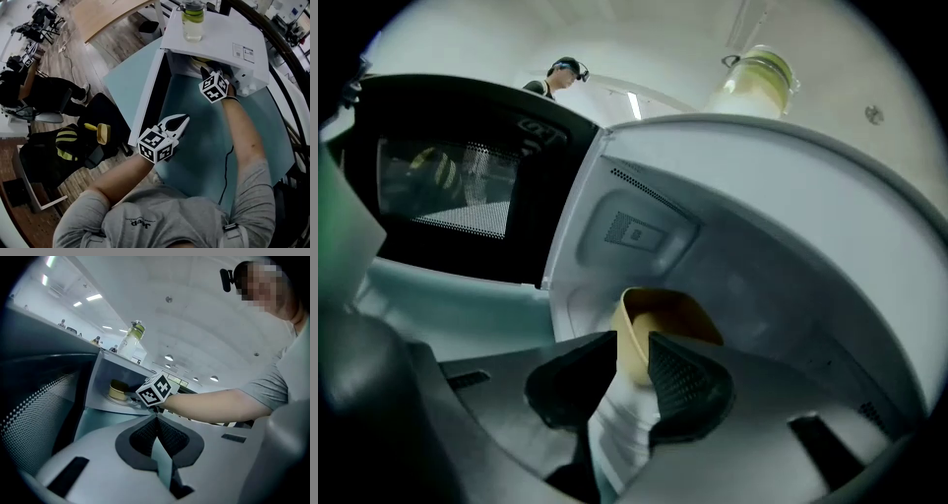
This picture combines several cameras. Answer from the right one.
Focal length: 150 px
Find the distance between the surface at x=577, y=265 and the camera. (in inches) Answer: 8.3
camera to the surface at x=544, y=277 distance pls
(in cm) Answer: 20.9
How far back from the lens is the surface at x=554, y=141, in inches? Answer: 4.6
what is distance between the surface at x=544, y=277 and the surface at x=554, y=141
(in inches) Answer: 7.3
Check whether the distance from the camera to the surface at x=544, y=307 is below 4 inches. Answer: no
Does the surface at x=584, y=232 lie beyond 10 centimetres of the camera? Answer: yes
